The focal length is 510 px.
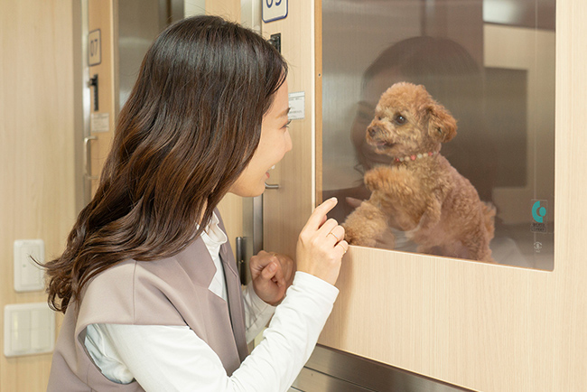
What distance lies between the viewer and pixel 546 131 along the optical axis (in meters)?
0.64

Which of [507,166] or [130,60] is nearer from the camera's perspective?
[507,166]

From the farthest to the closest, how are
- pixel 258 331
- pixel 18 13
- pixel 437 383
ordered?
pixel 18 13
pixel 258 331
pixel 437 383

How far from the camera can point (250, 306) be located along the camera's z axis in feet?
3.51

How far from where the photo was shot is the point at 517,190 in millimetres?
680

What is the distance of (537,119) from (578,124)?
0.19 ft

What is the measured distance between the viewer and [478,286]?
718 millimetres

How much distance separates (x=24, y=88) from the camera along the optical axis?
1.57 metres

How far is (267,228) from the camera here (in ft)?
3.61

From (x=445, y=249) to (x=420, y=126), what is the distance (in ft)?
0.65

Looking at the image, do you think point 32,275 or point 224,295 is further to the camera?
point 32,275

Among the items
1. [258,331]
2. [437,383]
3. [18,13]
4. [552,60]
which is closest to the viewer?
[552,60]

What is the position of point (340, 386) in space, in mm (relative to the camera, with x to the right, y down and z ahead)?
(102, 407, 1085)

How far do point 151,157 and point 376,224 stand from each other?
394 mm

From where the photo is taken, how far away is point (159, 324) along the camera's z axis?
0.70 m

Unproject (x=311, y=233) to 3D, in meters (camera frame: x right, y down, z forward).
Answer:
(0.03, 0.06, 0.87)

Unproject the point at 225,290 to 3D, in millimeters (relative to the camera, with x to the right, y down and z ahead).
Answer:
(-125, 173, 926)

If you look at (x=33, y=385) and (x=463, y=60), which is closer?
(x=463, y=60)

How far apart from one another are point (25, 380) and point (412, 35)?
5.08 ft

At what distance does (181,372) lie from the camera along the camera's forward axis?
699mm

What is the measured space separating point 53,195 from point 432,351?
133 centimetres

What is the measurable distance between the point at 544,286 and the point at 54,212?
4.85ft

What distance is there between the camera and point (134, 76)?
5.27ft
